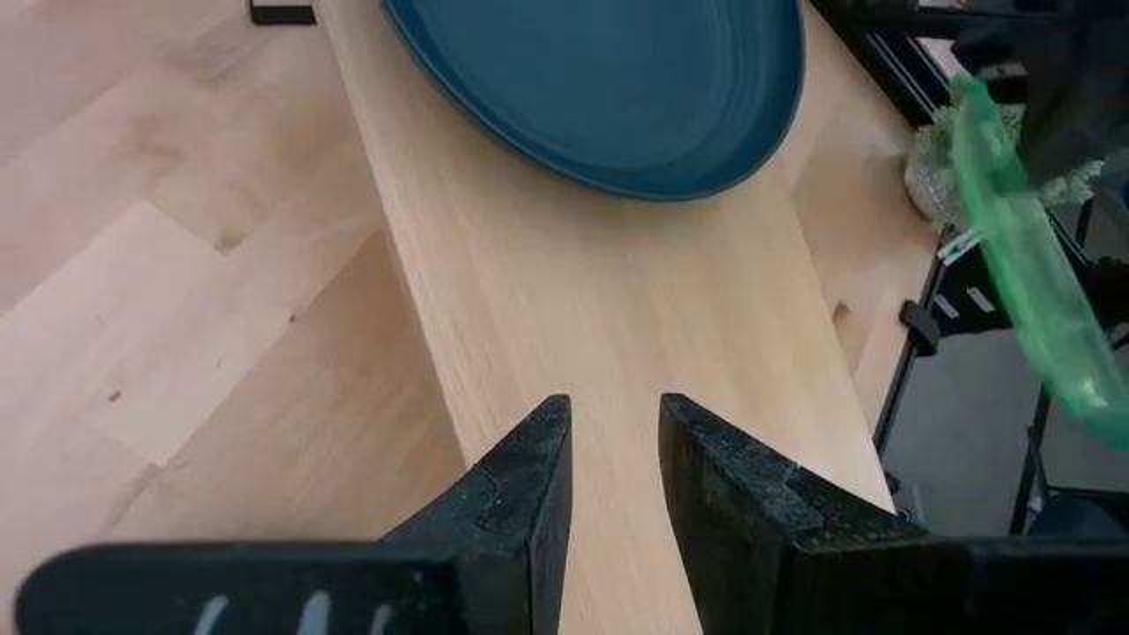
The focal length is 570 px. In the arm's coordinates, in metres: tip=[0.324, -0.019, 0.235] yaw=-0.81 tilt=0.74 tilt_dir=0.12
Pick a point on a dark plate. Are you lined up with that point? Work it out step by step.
Dark plate: pixel (637, 90)
Where the gripper would land, going straight down: (461, 434)
Offset right in the image ≈ 0.061 m
Offset up in the image ≈ 0.138 m
Image right, in the arm's axes = (cos(yaw), sin(yaw)) = (cos(-0.81), sin(-0.81)) = (0.689, -0.724)
Image up, in the arm's axes = (-sin(yaw), cos(yaw)) = (0.724, 0.689)
Move = offset right × image right + offset up × image up = 0.061 × (0.689, -0.724) + 0.138 × (0.724, 0.689) = (0.142, 0.051) m
New position = tip + move = (0.324, -0.019) + (0.142, 0.051) = (0.466, 0.032) m
Length of the move = √(0.142² + 0.051²) = 0.151 m
Lined up (within 0.02 m)? 0.151 ≥ 0.02, so no
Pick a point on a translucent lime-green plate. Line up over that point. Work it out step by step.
Translucent lime-green plate: pixel (1025, 235)
Where the gripper would land, going straight down: (461, 434)
Offset right in the image ≈ 0.242 m
Offset up in the image ≈ 0.091 m
Image right, in the arm's axes = (cos(yaw), sin(yaw)) = (cos(-0.81), sin(-0.81)) = (0.689, -0.724)
Image up, in the arm's axes = (-sin(yaw), cos(yaw)) = (0.724, 0.689)
Move = offset right × image right + offset up × image up = 0.242 × (0.689, -0.724) + 0.091 × (0.724, 0.689) = (0.233, -0.113) m
New position = tip + move = (0.324, -0.019) + (0.233, -0.113) = (0.557, -0.132) m
Length of the move = √(0.233² + (-0.113)²) = 0.259 m
Lined up before moving (within 0.02 m)? 0.259 ≥ 0.02, so no
